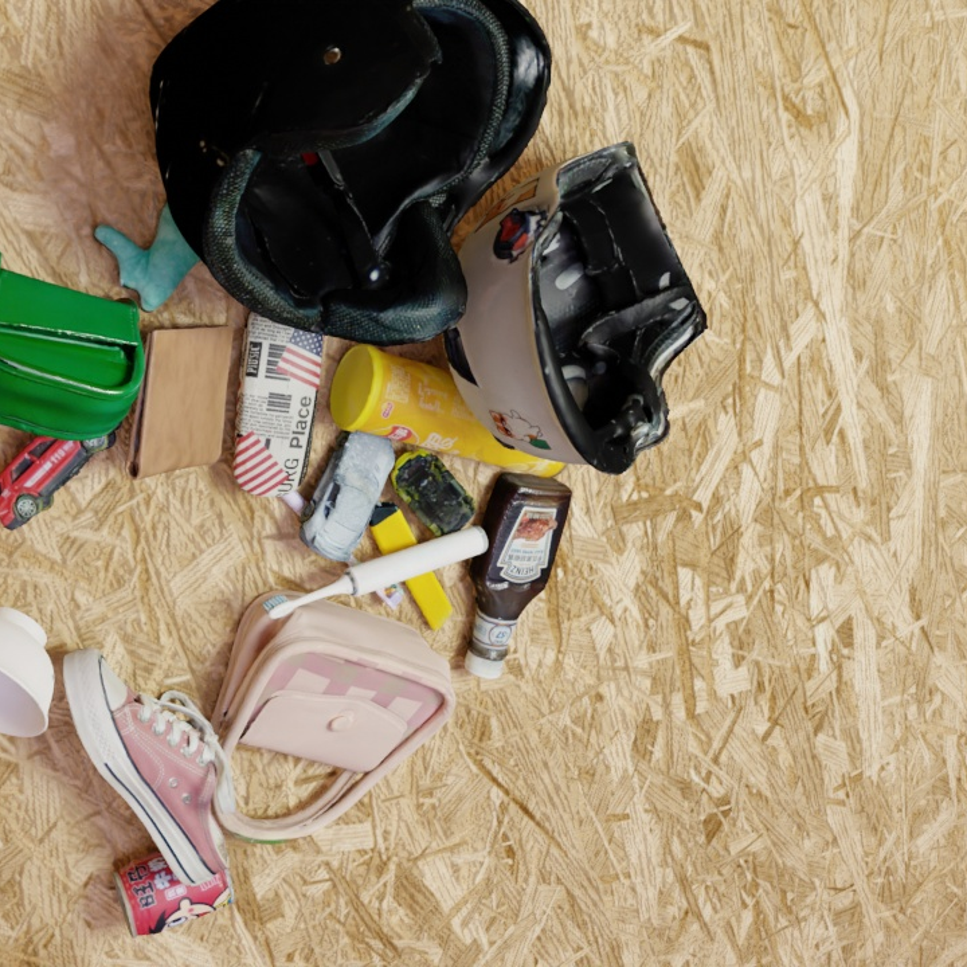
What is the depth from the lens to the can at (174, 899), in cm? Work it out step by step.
Opposite edges: (122, 904), (226, 869)
Physical span parallel to the image plane ≈ 9.7 cm
Span in the image = √((226 − 122)² + (904 − 869)²) = 110 px
Focal length ≈ 1230 px
Distance = focal length × physical span / span in the image = 1230 × 9.7 / 110 = 108.5 cm
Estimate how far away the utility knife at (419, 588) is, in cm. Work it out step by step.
Opposite edges: (377, 505), (442, 626)
Physical span parallel to the image plane ≈ 12.3 cm
Span in the image = √((442 − 377)² + (626 − 505)²) = 137 px
Distance = focal length × physical span / span in the image = 1230 × 12.3 / 137 = 110.4 cm
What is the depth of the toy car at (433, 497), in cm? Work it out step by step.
Opposite edges: (401, 455), (462, 528)
Physical span parallel to the image plane ≈ 8.4 cm
Span in the image = √((462 − 401)² + (528 − 455)²) = 95 px
Distance = focal length × physical span / span in the image = 1230 × 8.4 / 95 = 108.8 cm
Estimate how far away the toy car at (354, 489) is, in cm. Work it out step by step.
Opposite edges: (376, 435), (319, 556)
Physical span parallel to the image plane ≈ 11.3 cm
Span in the image = √((376 − 319)² + (556 − 435)²) = 134 px
Distance = focal length × physical span / span in the image = 1230 × 11.3 / 134 = 103.7 cm
